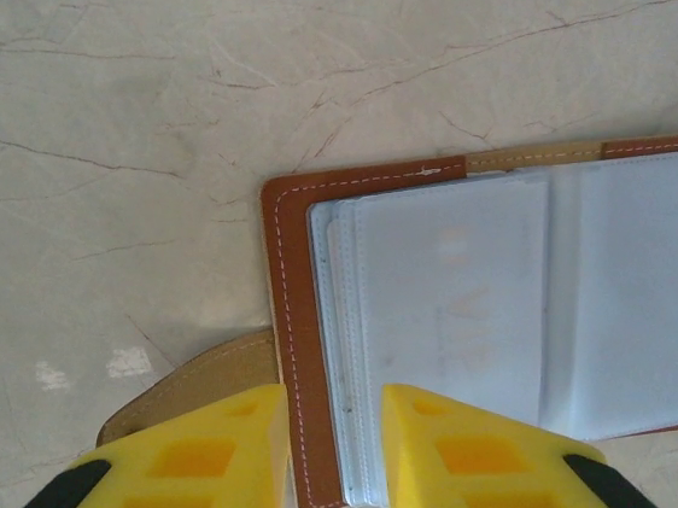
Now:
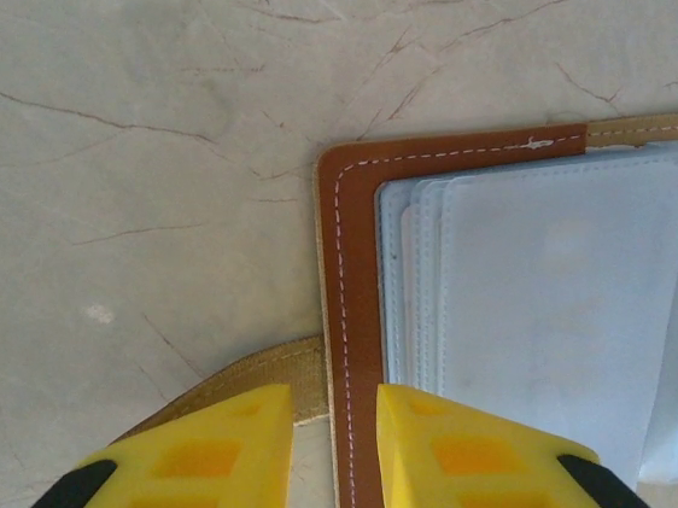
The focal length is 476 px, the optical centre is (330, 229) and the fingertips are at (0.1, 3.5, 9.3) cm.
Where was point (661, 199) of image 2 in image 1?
[522, 209]
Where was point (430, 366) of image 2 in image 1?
[357, 347]
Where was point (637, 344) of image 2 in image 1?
[516, 321]
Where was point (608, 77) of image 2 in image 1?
[480, 121]
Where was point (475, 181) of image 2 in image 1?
[378, 199]
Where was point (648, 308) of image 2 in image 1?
[520, 291]
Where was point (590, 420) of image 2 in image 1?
[492, 388]
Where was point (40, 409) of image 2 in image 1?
[42, 399]
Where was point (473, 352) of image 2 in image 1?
[388, 332]
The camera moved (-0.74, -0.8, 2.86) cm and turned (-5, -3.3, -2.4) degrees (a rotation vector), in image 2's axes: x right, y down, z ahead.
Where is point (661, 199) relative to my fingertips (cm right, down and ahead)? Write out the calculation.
In image 1: (522, 209)
Lens distortion: small
Without the rotation = (522, 209) rotated by (5, 3.3, 2.4) degrees = (558, 175)
Shift in x = 558 − 661 = -103 px
Pixels from centre = 558 − 330 = 228 px
Depth = (focal length × move right − pixels from centre × move ahead) / shift = (476 × (-0.74) − 228 × 2.86) / (-103) = (-352.24 − 652.08) / (-103) = -1004.32 / (-103) = 9.8 cm
Right of the camera = (x − centre x) × depth / focal length = (661 − 330) × 9.8 / 476 = 6.8 cm
Down from the camera = (y − centre y) × depth / focal length = (199 − 229) × 9.8 / 476 = -0.6 cm
Offset = (right, down, depth) − fingertips = (6.8, -0.6, 9.8) − (0.1, 3.5, 9.3) = (6.7, -4.1, 0.5) cm
Between the fingers? no
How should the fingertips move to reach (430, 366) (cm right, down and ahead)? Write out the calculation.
In image 1: (357, 347)
Lens distortion: small
Without the rotation = (357, 347) rotated by (5, 3.3, 2.4) degrees = (380, 306)
Shift in y = 306 − 366 = -60 px
Pixels from centre = 306 − 229 = 77 px
Depth = (focal length × move down − pixels from centre × move ahead) / shift = (476 × (-0.8) − 77 × 2.86) / (-60) = (-380.8 − 220.22) / (-60) = -601.02 / (-60) = 10.0 cm
Right of the camera = (x − centre x) × depth / focal length = (430 − 330) × 10.0 / 476 = 2.1 cm
Down from the camera = (y − centre y) × depth / focal length = (366 − 229) × 10.0 / 476 = 2.9 cm
Offset = (right, down, depth) − fingertips = (2.1, 2.9, 10.0) − (0.1, 3.5, 9.3) = (2.0, -0.6, 0.7) cm
Between the fingers? maybe
